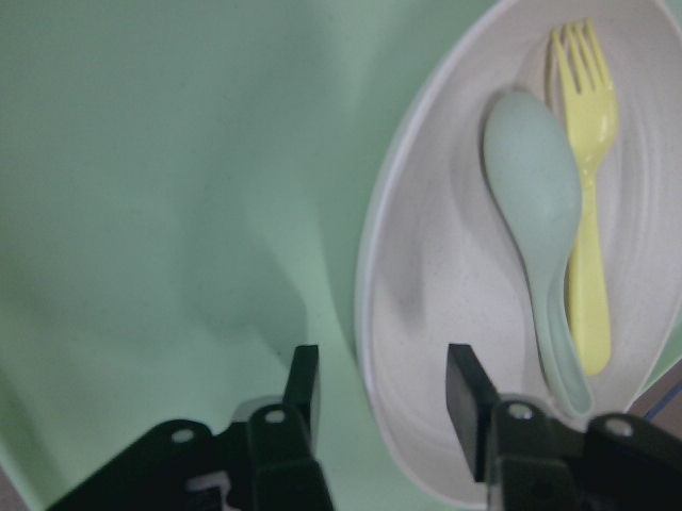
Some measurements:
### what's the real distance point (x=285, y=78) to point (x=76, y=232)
about 6.9cm

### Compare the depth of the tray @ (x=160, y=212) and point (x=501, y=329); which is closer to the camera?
the tray @ (x=160, y=212)

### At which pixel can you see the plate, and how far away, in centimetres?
(x=426, y=278), 18.5cm

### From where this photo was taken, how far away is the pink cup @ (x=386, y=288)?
This image doesn't seem to have a pink cup in it.

